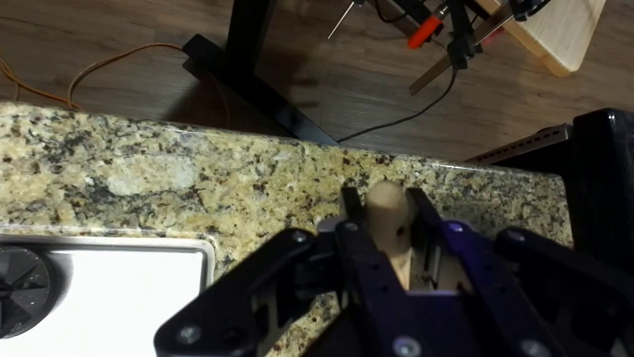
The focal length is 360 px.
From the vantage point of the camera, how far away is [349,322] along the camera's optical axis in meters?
0.093

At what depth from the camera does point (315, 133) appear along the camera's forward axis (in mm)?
1188

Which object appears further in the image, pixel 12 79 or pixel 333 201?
pixel 12 79

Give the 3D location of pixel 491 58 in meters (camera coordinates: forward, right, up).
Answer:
(1.657, 0.782, 0.551)

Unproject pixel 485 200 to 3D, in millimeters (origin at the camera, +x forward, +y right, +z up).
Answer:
(388, 177, -22)

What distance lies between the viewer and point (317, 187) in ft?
1.066

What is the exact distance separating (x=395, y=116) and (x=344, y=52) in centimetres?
31.4

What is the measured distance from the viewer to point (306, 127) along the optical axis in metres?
1.180

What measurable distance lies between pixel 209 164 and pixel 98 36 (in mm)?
1074

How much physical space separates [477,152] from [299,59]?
0.821m

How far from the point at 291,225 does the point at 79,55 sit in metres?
1.099

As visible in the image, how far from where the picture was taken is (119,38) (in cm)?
111.9

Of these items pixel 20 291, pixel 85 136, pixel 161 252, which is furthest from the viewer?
pixel 161 252

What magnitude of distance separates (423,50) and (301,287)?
1592mm

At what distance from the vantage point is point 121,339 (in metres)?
0.390

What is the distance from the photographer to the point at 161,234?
275 mm

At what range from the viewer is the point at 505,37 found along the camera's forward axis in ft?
5.638

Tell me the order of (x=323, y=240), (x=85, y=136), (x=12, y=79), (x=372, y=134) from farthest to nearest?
1. (x=372, y=134)
2. (x=12, y=79)
3. (x=85, y=136)
4. (x=323, y=240)

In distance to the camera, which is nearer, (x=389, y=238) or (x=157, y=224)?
(x=389, y=238)

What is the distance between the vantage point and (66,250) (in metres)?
0.381

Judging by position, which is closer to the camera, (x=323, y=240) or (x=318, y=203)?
(x=323, y=240)

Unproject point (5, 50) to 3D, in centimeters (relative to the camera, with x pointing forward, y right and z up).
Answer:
(100.7, -87.0, 35.7)

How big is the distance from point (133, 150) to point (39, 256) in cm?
17.9
